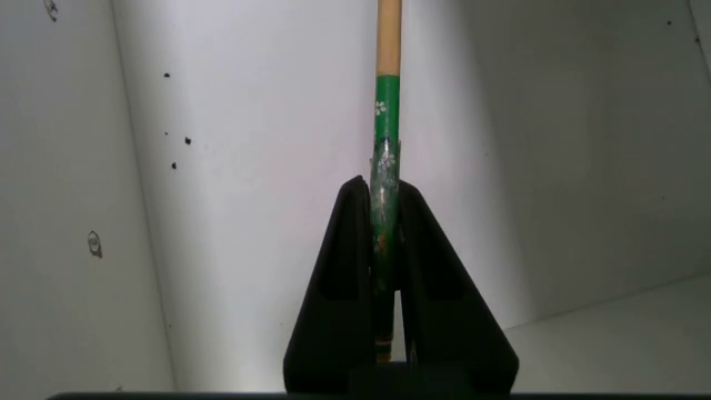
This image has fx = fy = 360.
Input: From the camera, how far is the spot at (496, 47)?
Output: It's roughly 241 millimetres from the lens.
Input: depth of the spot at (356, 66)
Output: About 227 millimetres.
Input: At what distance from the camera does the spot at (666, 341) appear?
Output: Around 173 millimetres.
